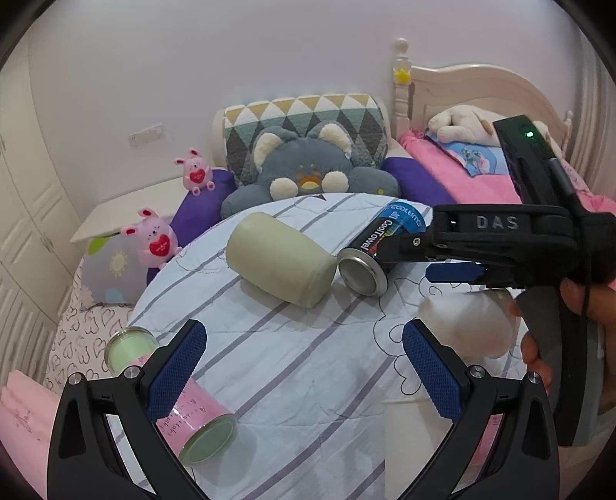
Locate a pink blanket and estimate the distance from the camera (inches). [481, 184], 26.1 in
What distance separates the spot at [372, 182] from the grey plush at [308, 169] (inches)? 8.9
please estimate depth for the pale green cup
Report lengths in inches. 9.0
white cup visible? Yep.
